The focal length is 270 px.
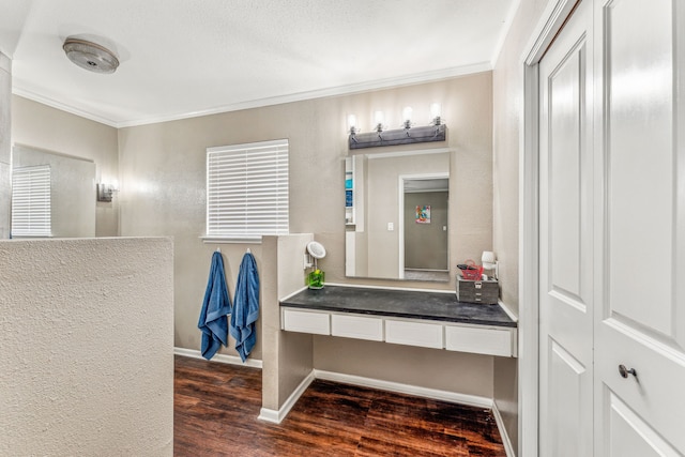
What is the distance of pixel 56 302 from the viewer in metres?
0.62

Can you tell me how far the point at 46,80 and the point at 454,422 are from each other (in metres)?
4.20

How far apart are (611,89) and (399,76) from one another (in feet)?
5.45

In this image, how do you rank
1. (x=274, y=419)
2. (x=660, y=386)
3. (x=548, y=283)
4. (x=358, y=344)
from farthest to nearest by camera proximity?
(x=358, y=344) > (x=274, y=419) > (x=548, y=283) > (x=660, y=386)

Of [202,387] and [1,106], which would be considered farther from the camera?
[202,387]

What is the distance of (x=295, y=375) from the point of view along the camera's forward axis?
2.16m

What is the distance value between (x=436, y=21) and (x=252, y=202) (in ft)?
6.90

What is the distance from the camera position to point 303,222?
2543 mm

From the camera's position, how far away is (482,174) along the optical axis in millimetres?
2076

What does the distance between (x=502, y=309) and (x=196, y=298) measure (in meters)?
2.85

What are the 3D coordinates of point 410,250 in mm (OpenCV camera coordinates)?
(563, 186, 2242)

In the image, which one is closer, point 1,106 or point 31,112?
point 1,106

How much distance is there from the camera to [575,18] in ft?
3.36

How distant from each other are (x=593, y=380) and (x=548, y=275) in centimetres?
46

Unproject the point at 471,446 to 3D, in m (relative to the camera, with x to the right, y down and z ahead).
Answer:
(0.80, 1.35, 1.67)

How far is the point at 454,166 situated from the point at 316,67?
52.6 inches

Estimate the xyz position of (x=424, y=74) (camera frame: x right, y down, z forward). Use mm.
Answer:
(660, -1242, 2180)

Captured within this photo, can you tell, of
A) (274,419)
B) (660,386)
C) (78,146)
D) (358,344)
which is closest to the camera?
(660,386)

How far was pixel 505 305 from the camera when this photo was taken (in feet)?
5.61

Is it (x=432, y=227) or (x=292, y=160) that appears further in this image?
(x=292, y=160)

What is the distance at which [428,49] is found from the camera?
190cm

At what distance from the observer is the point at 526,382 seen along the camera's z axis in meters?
1.37

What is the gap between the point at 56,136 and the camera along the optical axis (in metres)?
2.63
